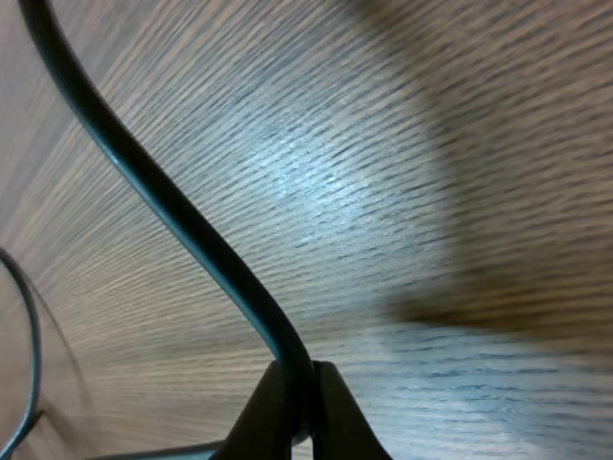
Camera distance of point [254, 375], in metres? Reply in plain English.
The range from the camera to point [254, 375] is 0.143 metres.

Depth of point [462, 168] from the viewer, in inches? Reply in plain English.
Point [462, 168] is at a depth of 3.1 inches.

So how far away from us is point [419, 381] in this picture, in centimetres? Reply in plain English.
From the viewpoint of this photo, point [419, 381] is 10.1 centimetres away.

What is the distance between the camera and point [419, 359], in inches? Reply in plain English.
Point [419, 359] sits 3.9 inches from the camera.

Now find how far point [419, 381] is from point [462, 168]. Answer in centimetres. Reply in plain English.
The Euclidean distance from point [462, 168] to point [419, 381] measures 5.4 centimetres.

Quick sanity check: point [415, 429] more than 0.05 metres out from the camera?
yes

